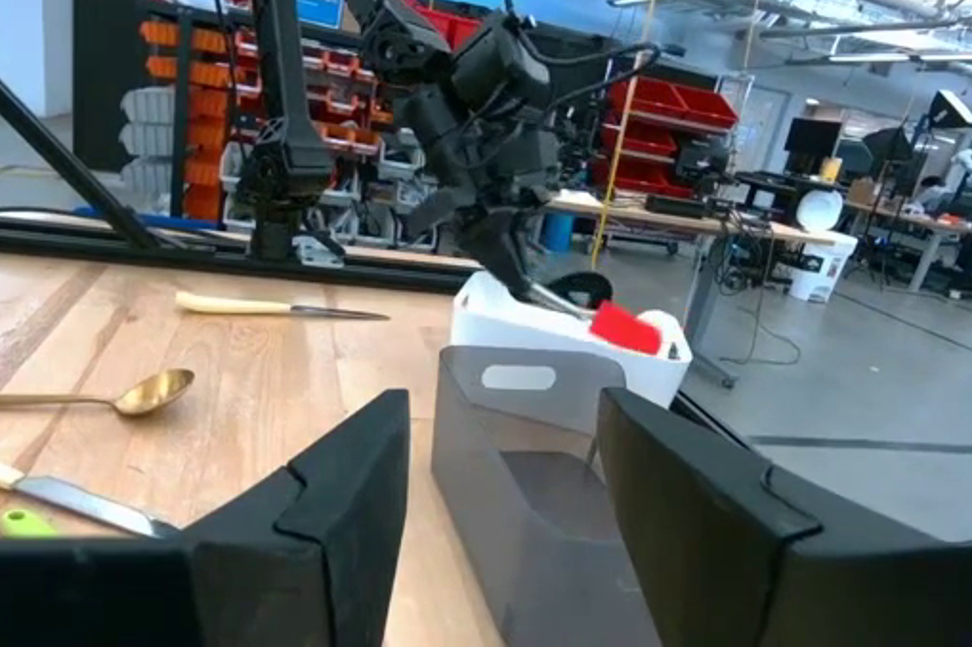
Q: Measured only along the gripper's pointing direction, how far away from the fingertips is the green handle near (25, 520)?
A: 5.7 in.
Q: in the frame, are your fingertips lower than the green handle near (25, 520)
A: No.
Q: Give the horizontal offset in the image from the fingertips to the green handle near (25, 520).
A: Around 8.4 in to the left.
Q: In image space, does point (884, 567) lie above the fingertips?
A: No.
